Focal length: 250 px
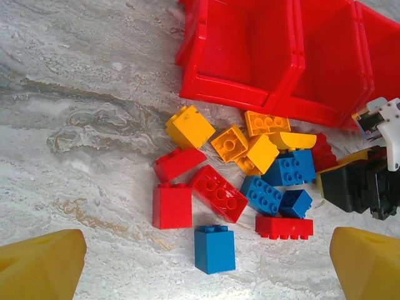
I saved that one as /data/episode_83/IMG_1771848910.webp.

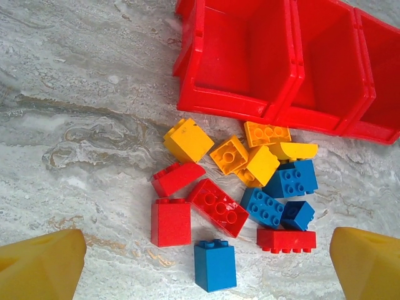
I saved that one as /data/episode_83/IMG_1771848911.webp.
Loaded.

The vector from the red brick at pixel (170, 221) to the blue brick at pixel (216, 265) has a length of 6 centimetres.
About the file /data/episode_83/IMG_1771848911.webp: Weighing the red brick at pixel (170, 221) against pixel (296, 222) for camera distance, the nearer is the red brick at pixel (170, 221).
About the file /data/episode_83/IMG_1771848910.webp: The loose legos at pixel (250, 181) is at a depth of 29 centimetres.
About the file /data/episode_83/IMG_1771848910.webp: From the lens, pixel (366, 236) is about 8 centimetres away.
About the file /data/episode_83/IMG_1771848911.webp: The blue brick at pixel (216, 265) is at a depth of 24 centimetres.
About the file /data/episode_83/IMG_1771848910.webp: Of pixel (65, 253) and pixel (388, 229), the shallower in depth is pixel (65, 253).
